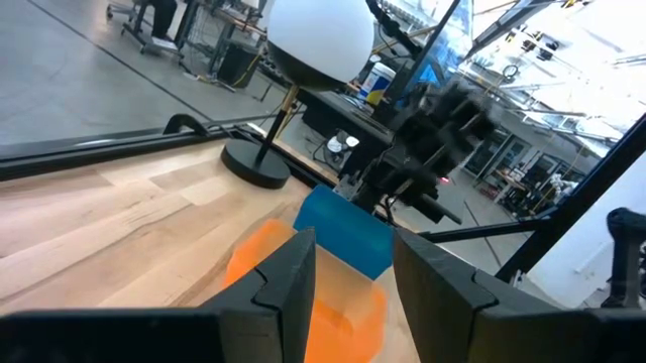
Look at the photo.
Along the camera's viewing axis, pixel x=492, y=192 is 175.9 in out.
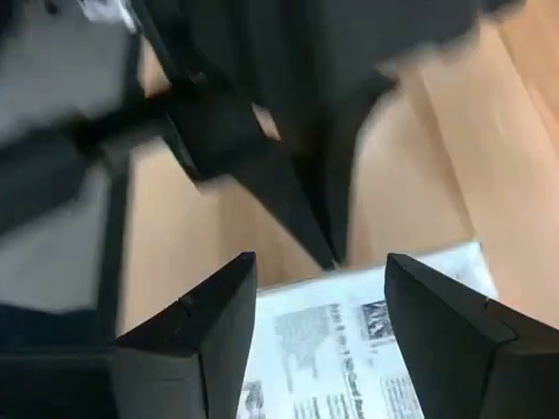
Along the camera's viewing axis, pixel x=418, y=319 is 3.3 in out.
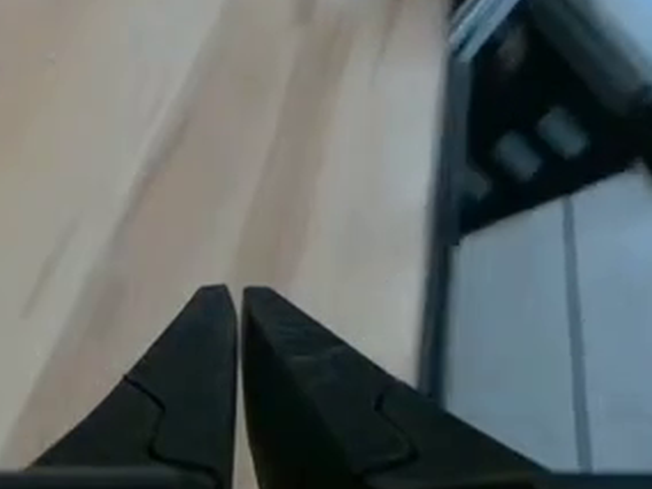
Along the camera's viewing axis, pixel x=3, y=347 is 7.0 in out.
